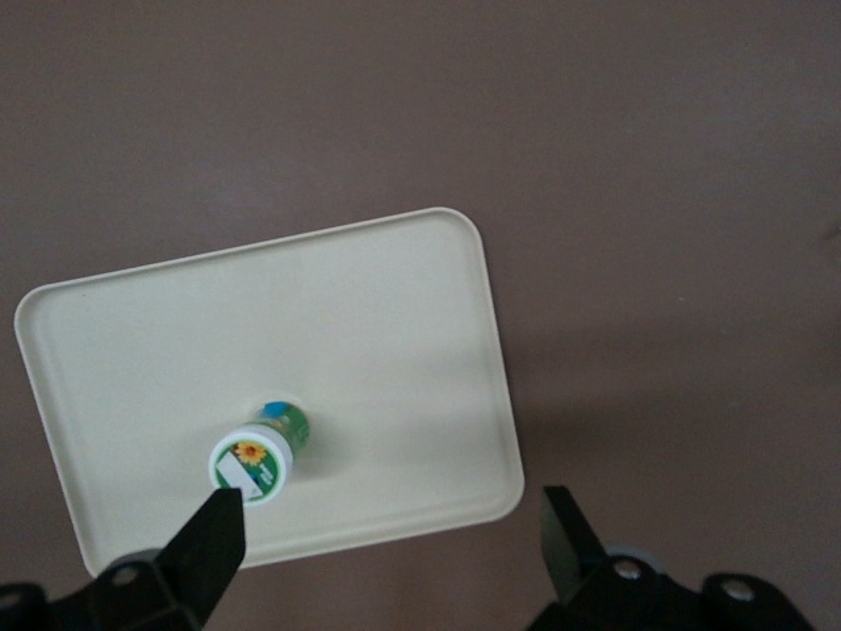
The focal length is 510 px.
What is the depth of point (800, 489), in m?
0.449
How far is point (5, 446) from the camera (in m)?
0.428
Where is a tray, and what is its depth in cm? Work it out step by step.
Pixel: (360, 322)
Opposite edges: (49, 446), (501, 356)
Span in the image = √((501 - 49)² + (446 - 356)²) = 461 px
Actual span ≈ 38.8 cm
Depth = focal length · actual span / span in the image = 510 · 38.8 / 461 = 42.9 cm
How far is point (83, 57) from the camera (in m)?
0.394
